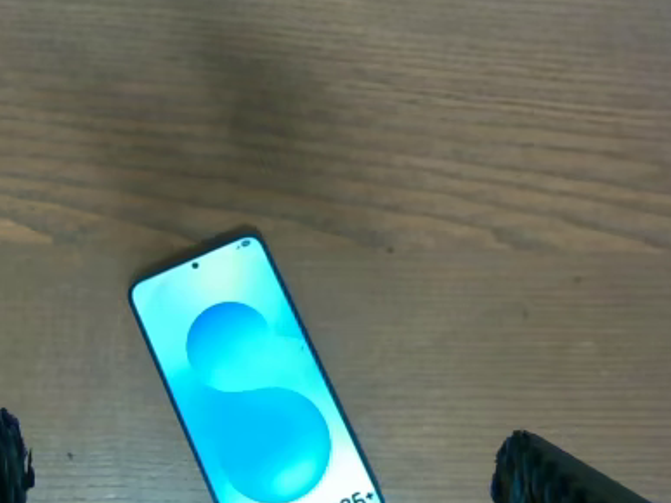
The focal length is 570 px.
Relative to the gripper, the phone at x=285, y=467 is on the right.
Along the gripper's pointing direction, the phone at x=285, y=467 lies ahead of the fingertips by 0.13 m.
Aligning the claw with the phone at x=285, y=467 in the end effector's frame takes 0.01 m right and 0.14 m down.
